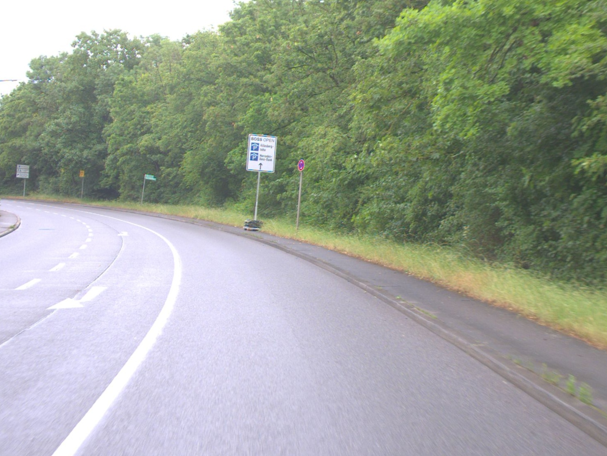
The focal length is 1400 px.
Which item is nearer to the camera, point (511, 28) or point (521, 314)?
point (521, 314)

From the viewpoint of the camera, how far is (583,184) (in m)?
23.0

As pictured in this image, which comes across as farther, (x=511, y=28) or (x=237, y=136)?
(x=237, y=136)

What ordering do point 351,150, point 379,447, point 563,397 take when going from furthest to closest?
point 351,150 > point 563,397 > point 379,447

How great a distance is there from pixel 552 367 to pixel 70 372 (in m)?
4.23

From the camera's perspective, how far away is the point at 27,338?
49.5ft

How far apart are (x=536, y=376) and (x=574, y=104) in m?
12.7

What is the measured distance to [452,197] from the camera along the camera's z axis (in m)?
39.0

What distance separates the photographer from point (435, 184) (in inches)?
1559

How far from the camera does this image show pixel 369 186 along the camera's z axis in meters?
53.2

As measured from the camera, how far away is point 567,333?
15.8 metres

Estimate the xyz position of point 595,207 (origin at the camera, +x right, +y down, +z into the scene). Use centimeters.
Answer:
(465, -32, 2234)

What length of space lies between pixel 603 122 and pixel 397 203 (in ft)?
70.3

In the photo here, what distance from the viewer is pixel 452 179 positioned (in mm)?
38251

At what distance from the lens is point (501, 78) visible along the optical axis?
2481 cm

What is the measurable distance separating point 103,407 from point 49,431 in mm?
1098

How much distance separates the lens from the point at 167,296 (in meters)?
21.9

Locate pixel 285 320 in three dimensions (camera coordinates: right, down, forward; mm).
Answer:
(-232, 1183, 18095)

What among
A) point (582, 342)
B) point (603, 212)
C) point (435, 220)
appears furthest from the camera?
point (435, 220)

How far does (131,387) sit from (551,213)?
16310 mm

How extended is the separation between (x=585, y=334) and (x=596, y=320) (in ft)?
0.65

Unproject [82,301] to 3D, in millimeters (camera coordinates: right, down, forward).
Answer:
(-3202, 1059, 20411)

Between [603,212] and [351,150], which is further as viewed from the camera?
[351,150]
